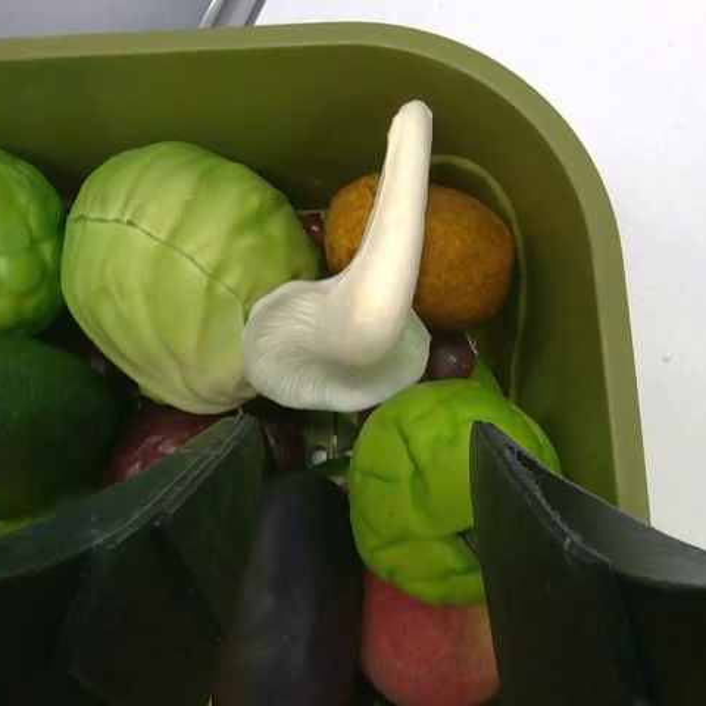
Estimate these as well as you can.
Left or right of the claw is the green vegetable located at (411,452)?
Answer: right
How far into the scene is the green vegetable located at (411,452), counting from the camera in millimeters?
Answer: 181
